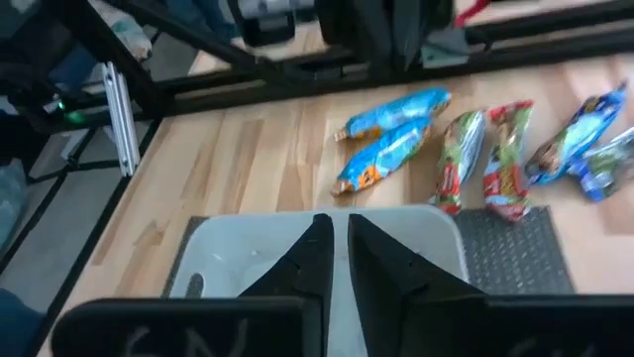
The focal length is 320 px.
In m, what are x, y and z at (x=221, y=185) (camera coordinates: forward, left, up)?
(0.389, 0.113, -0.011)

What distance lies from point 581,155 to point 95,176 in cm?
222.2

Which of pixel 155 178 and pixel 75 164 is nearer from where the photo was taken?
pixel 155 178

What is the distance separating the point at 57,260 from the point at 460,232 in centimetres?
194.6

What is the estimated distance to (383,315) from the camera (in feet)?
0.235

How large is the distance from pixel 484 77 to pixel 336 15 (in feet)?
0.869

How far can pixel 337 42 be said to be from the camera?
0.624ft

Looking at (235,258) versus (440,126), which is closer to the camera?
(235,258)

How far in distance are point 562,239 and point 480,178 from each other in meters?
0.078

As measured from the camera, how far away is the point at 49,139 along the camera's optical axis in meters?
2.291

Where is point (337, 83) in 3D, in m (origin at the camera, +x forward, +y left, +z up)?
(0.411, -0.028, 0.118)

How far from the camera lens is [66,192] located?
187.7 centimetres

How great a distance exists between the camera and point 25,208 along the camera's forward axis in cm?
190.4

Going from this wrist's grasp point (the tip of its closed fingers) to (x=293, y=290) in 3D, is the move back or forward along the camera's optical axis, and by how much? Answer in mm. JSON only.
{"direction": "back", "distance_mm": 49}

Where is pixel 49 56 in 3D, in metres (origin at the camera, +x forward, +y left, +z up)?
(0.551, 0.459, 0.208)

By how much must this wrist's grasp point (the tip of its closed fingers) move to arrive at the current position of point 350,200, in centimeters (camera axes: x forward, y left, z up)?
(21.6, -2.4, -0.5)

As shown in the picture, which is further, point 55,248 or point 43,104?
point 55,248

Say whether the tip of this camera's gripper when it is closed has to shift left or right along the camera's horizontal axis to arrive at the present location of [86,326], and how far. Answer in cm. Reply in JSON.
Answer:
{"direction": "left", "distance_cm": 3.5}

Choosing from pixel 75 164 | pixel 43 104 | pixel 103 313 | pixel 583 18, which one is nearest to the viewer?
pixel 103 313

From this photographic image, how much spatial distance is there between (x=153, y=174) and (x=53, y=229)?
177.3 centimetres

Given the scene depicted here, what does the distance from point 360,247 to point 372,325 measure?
1.9 cm

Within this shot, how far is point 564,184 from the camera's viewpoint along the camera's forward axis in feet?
0.895

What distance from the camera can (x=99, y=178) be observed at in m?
1.867

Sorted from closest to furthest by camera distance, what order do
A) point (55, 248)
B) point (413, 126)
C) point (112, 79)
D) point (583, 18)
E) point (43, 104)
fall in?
point (413, 126)
point (583, 18)
point (112, 79)
point (43, 104)
point (55, 248)

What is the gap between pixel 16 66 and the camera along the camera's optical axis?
0.499 metres

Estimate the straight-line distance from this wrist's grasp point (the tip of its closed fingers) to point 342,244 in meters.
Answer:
0.159

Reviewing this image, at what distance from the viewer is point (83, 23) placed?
1.265 feet
